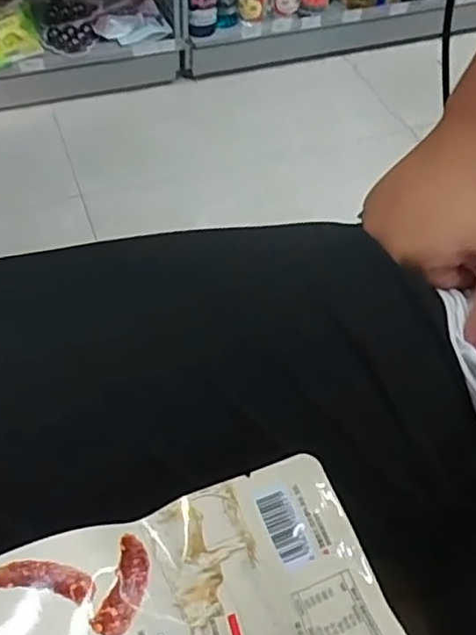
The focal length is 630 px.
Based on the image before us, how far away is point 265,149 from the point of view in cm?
173.4

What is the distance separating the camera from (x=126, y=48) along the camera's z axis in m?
1.556

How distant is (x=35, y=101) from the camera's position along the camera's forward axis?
1558mm

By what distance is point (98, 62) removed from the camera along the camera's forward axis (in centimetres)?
154.4

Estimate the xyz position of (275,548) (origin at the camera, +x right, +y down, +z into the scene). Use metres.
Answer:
(0.014, 0.088, 0.241)

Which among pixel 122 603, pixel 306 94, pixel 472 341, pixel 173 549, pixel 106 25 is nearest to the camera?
pixel 122 603

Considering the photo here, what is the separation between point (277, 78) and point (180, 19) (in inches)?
12.39

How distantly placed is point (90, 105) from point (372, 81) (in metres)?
0.768

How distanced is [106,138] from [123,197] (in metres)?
0.240

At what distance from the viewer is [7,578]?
200 millimetres

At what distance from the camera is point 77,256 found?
1.073 ft

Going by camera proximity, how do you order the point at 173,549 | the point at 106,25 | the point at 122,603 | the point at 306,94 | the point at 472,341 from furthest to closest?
1. the point at 306,94
2. the point at 106,25
3. the point at 472,341
4. the point at 173,549
5. the point at 122,603

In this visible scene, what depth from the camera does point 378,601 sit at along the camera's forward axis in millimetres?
239

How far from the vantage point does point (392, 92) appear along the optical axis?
69.37 inches

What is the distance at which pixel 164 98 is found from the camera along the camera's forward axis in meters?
1.639

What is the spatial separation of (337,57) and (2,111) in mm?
894

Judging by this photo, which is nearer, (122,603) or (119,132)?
(122,603)

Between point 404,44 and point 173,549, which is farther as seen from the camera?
point 404,44

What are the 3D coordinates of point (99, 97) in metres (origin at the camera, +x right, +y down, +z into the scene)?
(-0.353, -0.559, 1.597)

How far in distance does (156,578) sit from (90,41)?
5.092 feet

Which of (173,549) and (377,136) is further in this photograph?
(377,136)

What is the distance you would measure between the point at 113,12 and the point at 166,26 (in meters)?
0.150

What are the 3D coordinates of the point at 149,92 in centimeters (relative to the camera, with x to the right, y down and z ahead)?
(-22.9, -58.0, 162.6)
